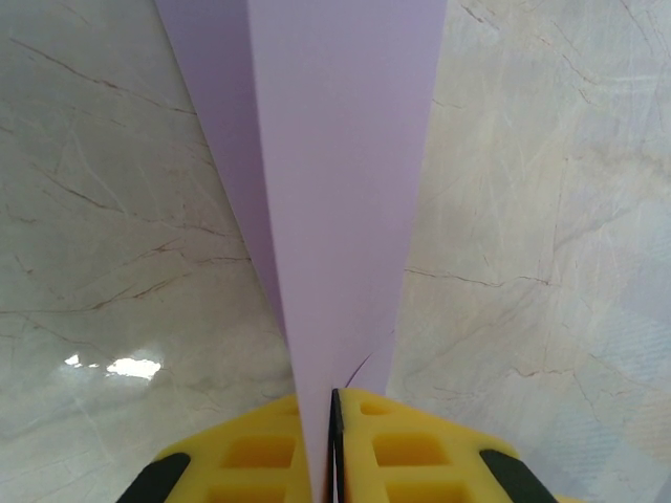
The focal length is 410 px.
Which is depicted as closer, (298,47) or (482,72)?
(298,47)

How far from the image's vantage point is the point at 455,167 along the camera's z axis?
138 millimetres

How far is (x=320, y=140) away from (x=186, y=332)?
60mm

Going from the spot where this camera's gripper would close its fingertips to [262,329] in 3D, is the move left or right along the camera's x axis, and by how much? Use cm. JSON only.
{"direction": "left", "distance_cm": 2.0}

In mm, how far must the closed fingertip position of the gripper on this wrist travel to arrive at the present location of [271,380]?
37

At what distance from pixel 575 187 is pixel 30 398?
0.206 m

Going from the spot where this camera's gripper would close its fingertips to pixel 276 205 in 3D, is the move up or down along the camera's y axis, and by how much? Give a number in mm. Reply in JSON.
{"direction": "up", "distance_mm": 47}

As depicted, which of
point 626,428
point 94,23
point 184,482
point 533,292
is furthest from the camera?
point 626,428

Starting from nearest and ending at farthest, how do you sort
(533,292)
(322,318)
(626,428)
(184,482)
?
(184,482)
(322,318)
(533,292)
(626,428)

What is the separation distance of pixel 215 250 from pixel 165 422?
1.96 inches

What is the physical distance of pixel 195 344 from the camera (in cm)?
10.8

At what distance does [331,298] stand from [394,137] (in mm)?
51

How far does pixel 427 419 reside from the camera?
0.072m

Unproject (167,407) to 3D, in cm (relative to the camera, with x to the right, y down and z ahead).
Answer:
(-4.3, 4.1, 10.9)

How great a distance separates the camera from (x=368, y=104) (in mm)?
111

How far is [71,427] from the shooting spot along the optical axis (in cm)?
9.8

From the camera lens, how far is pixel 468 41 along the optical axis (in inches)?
4.86

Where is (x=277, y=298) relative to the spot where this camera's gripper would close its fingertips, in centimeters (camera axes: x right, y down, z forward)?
(-1.6, -2.2, 2.3)

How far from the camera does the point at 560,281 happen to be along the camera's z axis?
0.199 meters

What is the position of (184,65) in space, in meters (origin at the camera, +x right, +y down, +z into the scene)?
(-0.030, -0.039, 0.086)

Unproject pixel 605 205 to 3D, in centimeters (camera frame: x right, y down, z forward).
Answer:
(13.5, -2.3, 20.0)

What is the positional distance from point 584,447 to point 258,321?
0.300 metres

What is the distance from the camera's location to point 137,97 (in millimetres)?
84

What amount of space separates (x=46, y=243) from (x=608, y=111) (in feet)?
0.685

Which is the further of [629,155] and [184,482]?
[629,155]

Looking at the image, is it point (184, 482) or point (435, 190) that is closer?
point (184, 482)

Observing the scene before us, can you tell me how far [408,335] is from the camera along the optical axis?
15.2cm
